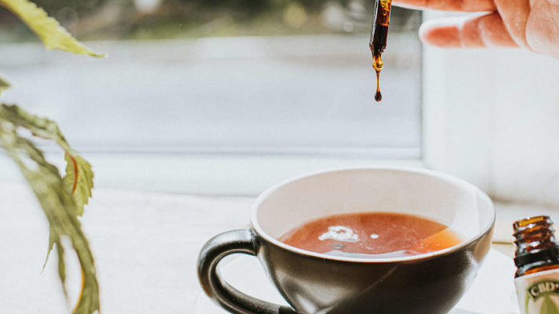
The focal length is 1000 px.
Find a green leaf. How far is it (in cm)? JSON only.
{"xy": [54, 214], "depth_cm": 32.7}
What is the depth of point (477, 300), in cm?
50.7
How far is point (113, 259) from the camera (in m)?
0.62
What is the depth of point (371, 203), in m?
0.54
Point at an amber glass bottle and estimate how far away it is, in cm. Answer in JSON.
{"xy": [542, 292], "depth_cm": 40.3}
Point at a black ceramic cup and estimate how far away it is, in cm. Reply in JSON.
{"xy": [354, 282], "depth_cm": 42.6}
